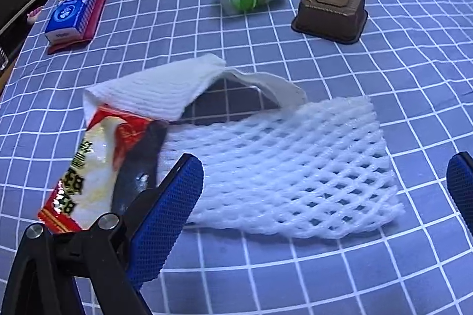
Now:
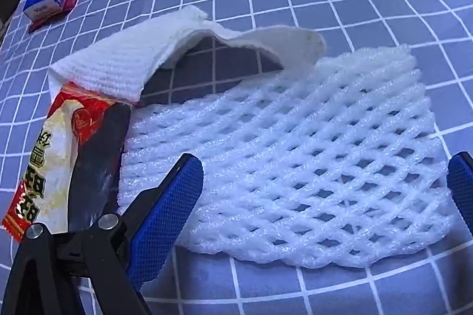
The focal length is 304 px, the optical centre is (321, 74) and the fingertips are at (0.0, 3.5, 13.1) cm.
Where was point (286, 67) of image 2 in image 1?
[282, 107]
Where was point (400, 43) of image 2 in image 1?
[364, 93]
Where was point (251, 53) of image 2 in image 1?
[256, 94]
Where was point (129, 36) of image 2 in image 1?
[163, 73]
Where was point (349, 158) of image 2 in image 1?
[326, 167]
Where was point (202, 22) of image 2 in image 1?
[223, 67]
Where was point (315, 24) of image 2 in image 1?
[302, 76]
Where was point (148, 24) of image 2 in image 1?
[177, 66]
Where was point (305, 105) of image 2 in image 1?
[297, 133]
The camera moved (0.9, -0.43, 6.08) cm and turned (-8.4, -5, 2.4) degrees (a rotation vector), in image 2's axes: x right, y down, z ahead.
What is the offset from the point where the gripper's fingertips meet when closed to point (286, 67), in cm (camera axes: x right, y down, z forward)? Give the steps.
Same point in image 1: (282, 107)
Lens distortion: small
Without the rotation = (282, 107) rotated by (8.4, 5, -2.4) degrees = (309, 63)
Disparity in x = 309 - 286 = 23 px
Pixels from centre = 309 - 321 = -12 px
Depth = (focal length * move right - pixels from centre * move ahead) / disparity = (304 * 0.9 - (-12) * 6.08) / 23 = (273.6 - (-72.96)) / 23 = 346.56 / 23 = 15.1 cm
Right of the camera = (x - centre x) * depth / focal length = (286 - 321) * 15.1 / 304 = -1.7 cm
Down from the camera = (y - centre y) * depth / focal length = (67 - 74) * 15.1 / 304 = -0.3 cm
Offset = (right, down, depth) - fingertips = (-1.7, -0.3, 15.1) - (0.0, 3.5, 13.1) = (-1.7, -3.8, 2.0) cm
Between the fingers? no
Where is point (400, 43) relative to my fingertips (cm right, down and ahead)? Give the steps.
Same point in image 1: (364, 93)
Lens distortion: small
Without the rotation = (364, 93) rotated by (8.4, 5, -2.4) degrees = (391, 46)
Disparity in x = 391 - 400 = -9 px, too small to triangulate
Estimated depth ≈ 16.8 cm
Right of the camera ≈ 4.5 cm
Down from the camera ≈ -1.8 cm
Offset = (right, down, depth) - fingertips = (4.5, -1.8, 16.8) - (0.0, 3.5, 13.1) = (4.5, -5.3, 3.7) cm
Between the fingers? no
